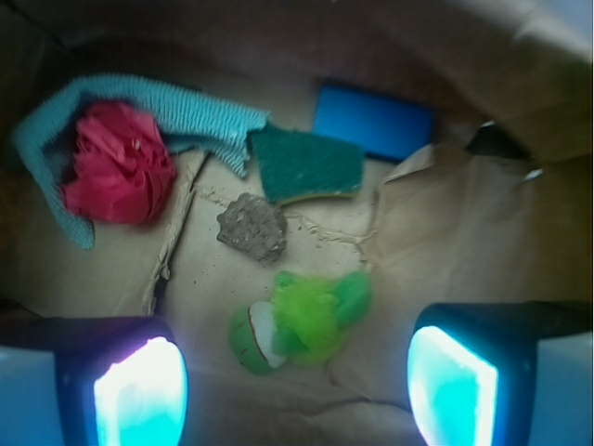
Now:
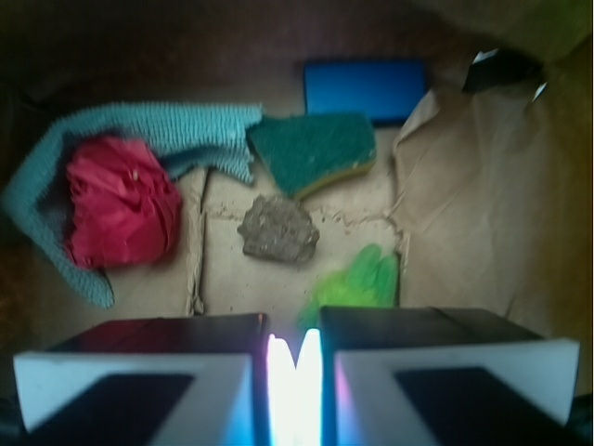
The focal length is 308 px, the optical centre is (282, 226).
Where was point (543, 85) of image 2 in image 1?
[538, 171]
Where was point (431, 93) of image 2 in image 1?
[429, 146]
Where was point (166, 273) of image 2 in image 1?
[145, 236]
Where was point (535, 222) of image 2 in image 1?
[488, 291]
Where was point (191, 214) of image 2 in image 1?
[181, 189]
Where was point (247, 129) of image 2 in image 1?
[249, 132]
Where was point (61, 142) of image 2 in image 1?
[78, 98]
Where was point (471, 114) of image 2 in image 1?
[466, 173]
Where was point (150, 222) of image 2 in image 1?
[138, 193]
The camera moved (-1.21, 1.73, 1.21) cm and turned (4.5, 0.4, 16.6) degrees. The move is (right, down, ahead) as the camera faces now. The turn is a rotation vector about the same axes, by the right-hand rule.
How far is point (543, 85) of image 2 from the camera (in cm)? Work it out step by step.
In image 1: (538, 171)
Lens distortion: too large to triangulate
Estimated depth ≈ 14.2 cm
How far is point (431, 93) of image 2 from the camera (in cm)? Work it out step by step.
In image 1: (429, 146)
Lens distortion: small
With the camera's turn undone = (429, 146) rotated by (-4.5, -0.4, -16.6) degrees = (398, 134)
Shift in y = 134 - 93 = 41 px
Pixels from centre = 134 - 226 = -92 px
Depth = (focal length × move down - pixels from centre × move ahead) / shift = (308 × 1.73 - (-92) × 1.21) / 41 = (532.84 - (-111.32)) / 41 = 644.16 / 41 = 15.7 cm
